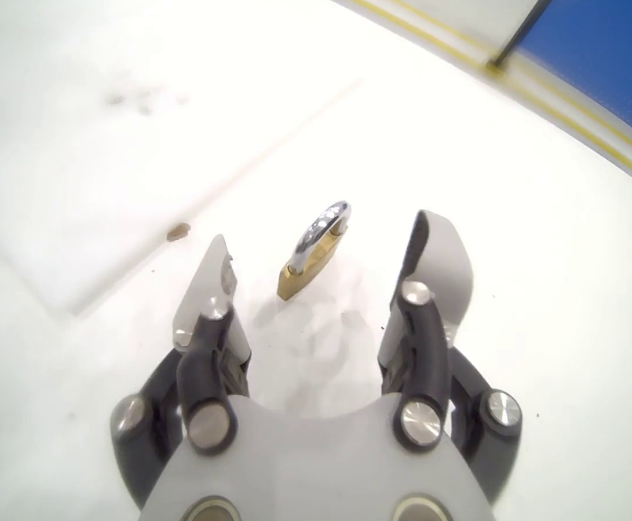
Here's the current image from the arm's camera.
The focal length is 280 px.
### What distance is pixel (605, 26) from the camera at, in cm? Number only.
112.9

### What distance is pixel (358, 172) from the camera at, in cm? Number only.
21.0

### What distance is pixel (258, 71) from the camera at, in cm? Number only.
23.6

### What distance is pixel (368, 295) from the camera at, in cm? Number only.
17.3

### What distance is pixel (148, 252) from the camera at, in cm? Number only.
15.8

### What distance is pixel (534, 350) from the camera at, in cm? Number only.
17.8

